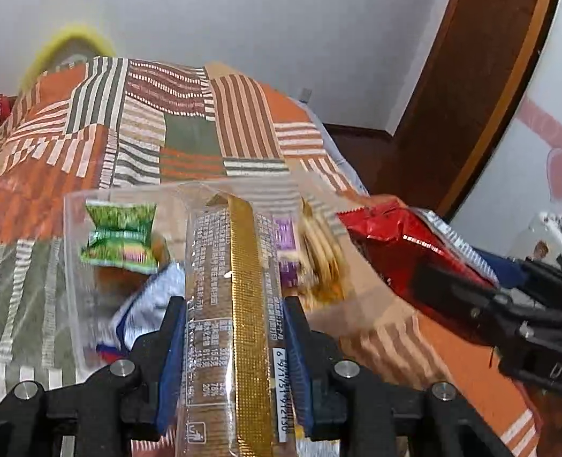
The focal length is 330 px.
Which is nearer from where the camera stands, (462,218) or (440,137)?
(462,218)

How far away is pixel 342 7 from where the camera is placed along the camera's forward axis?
1524 mm

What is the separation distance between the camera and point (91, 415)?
5.5 cm

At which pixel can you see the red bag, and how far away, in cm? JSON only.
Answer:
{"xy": [392, 236], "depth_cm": 15.9}

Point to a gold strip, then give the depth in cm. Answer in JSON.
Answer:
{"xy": [251, 350], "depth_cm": 9.8}

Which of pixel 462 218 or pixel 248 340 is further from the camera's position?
pixel 462 218

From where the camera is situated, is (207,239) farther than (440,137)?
No

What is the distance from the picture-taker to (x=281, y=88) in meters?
1.782

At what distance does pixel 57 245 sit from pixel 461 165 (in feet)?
6.966

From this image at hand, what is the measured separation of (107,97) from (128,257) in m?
0.426

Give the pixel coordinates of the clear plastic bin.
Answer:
(76,273)

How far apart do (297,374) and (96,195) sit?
22.6cm

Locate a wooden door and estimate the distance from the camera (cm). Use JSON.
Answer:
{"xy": [493, 53], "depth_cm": 147.1}

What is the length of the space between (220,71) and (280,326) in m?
0.794

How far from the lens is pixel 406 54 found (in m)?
1.956

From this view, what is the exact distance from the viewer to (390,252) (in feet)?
0.531

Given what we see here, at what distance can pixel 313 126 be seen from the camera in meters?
0.708

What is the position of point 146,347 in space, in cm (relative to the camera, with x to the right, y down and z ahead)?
(-3.8, 3.5, 8.4)

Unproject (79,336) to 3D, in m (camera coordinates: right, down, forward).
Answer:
(-0.118, 0.066, 0.162)

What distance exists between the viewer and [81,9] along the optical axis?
0.969 meters

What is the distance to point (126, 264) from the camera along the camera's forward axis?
20.5cm

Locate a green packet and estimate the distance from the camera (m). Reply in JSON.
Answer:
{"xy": [119, 238], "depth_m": 0.213}
